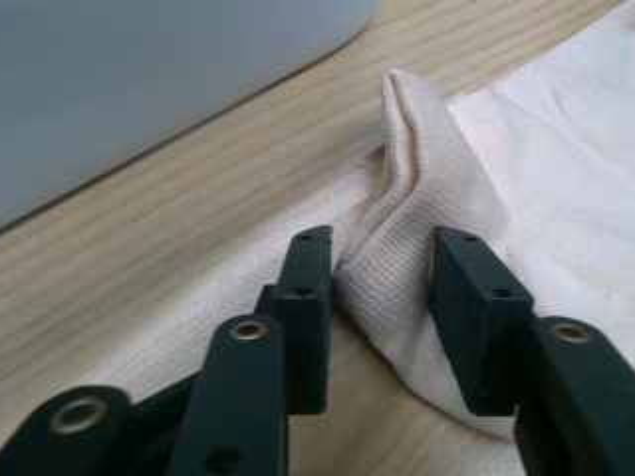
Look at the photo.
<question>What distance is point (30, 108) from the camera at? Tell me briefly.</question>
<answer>About 95 mm from the camera.</answer>
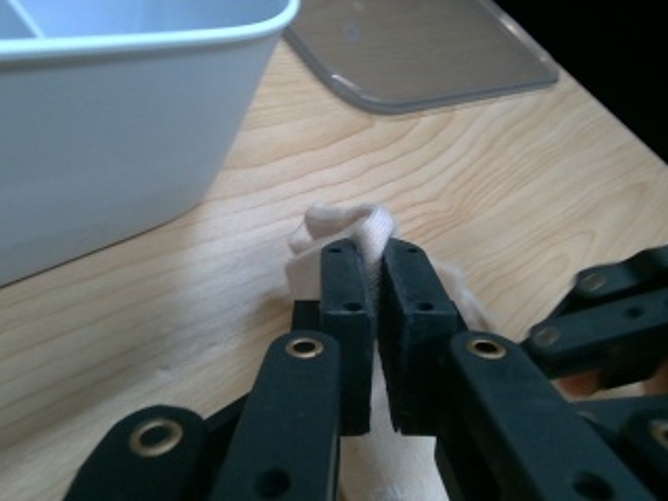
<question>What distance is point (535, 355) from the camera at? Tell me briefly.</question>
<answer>About 125 mm from the camera.</answer>
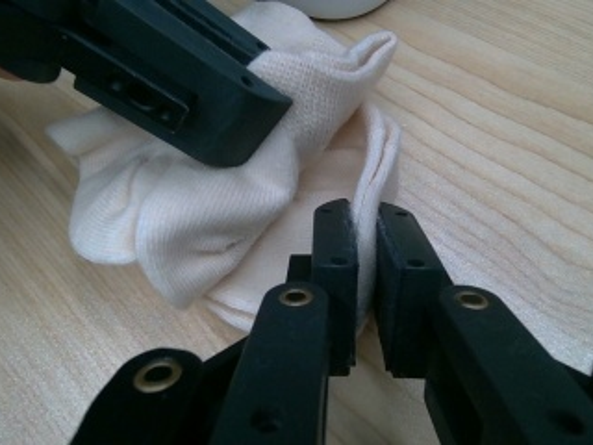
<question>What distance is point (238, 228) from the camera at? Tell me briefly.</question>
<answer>About 86 mm from the camera.</answer>
